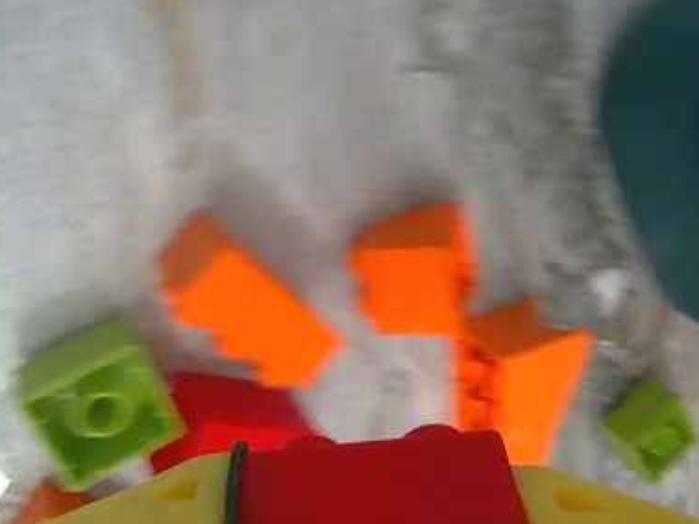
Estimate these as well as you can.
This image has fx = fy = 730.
Depth of the square green brick at (95, 399) from the viewer (cm)? Digits only.
19.2
The square green brick at (95, 399) — how wide is it in reality (cm)? Digits only.
3.2
